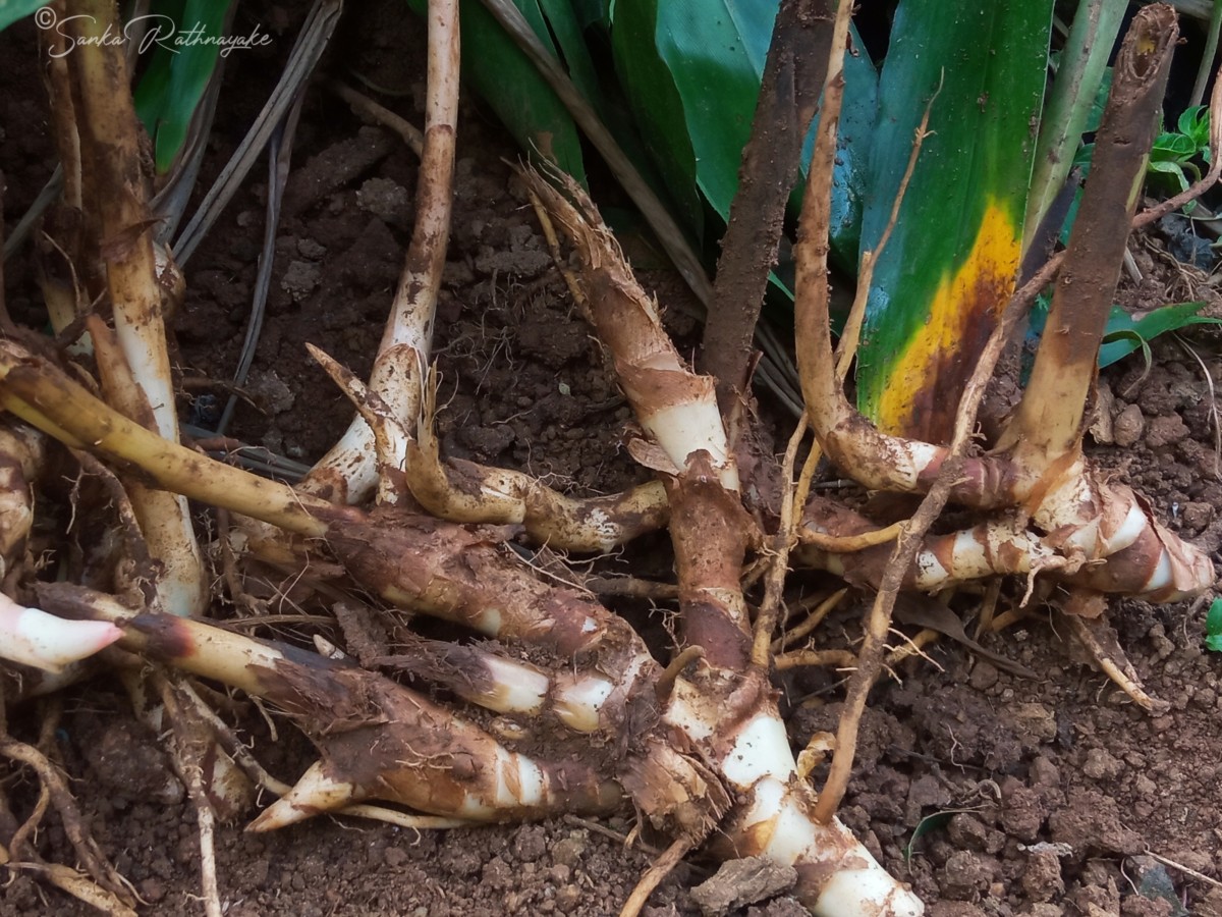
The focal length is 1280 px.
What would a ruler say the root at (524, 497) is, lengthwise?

about 7.5 cm

